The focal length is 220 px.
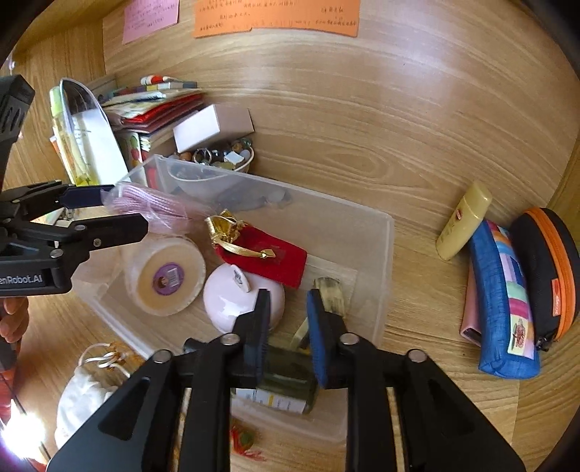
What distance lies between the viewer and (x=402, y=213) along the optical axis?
27.0 cm

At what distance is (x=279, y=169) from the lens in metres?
0.29

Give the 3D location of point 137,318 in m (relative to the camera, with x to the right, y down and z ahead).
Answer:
(-0.138, 0.070, 0.167)

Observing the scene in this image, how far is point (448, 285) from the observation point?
0.682ft

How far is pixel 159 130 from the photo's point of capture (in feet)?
0.69

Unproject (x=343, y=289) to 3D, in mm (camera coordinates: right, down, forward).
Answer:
(53, 43, 203)

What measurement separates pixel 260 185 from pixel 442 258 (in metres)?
0.23

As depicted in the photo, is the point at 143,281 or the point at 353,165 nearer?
the point at 143,281

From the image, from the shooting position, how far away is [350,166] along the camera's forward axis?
0.26 metres

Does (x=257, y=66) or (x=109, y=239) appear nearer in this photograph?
(x=109, y=239)

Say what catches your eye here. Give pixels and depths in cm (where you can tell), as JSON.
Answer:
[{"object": "clear plastic bin", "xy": [377, 261]}, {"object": "blue pencil case", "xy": [504, 301]}, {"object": "dark green bottle", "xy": [286, 385], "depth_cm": 11.4}, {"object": "pink round case", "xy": [232, 301], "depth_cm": 14.6}, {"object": "red pouch", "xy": [268, 261], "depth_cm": 16.5}, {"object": "wood-grain bench", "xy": [362, 145], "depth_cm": 23.3}]

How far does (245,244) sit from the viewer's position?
0.567ft

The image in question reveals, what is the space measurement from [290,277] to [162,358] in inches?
4.32

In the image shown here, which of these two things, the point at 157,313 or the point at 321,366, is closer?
the point at 321,366

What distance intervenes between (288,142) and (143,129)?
0.582ft

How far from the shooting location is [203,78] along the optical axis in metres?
0.23

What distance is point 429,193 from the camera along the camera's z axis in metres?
0.24

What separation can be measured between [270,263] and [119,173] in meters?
0.25
